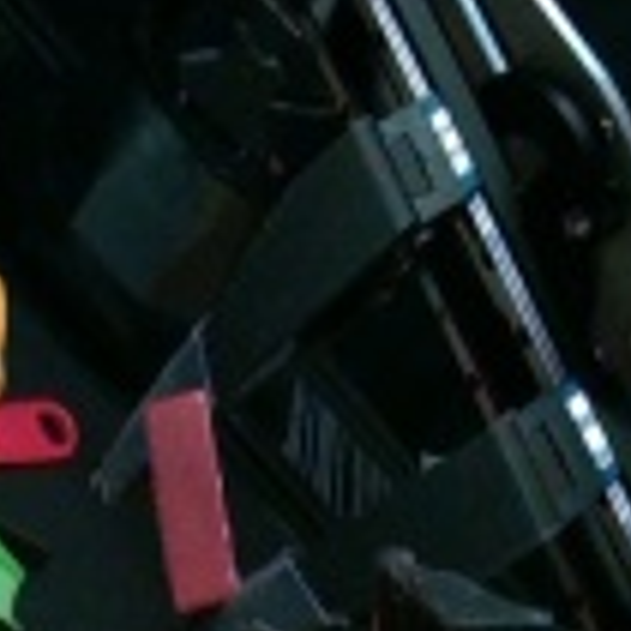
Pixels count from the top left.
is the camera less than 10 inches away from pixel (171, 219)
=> no
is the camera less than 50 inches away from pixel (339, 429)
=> yes
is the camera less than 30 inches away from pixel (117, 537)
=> yes
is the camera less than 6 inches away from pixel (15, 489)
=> no
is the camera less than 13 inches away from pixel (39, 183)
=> no
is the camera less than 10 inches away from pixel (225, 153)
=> no
